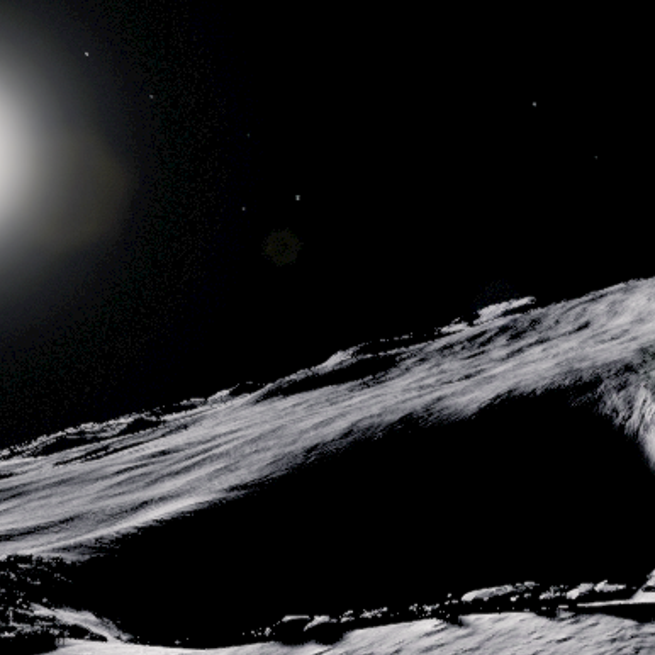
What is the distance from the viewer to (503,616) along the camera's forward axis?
59.4 feet

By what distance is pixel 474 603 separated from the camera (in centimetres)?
1983

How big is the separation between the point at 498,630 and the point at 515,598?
1.62 m

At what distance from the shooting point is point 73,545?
67.8 m

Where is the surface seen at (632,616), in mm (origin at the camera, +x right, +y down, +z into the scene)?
(9058, 8354, 16118)

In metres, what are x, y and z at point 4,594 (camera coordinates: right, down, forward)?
(-23.70, 19.52, 45.62)

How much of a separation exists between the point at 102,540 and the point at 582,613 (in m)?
65.9

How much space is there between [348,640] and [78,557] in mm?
52933

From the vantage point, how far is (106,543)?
230ft

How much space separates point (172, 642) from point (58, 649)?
24960 millimetres

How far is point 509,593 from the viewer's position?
19.2 m

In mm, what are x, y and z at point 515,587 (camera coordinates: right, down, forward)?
(6797, 9033, 19703)

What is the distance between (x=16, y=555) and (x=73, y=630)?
2324 cm

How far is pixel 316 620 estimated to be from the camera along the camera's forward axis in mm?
21497

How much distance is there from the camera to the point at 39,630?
31.7 meters

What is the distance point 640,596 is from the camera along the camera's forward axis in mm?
52398

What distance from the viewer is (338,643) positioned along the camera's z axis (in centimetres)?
1921
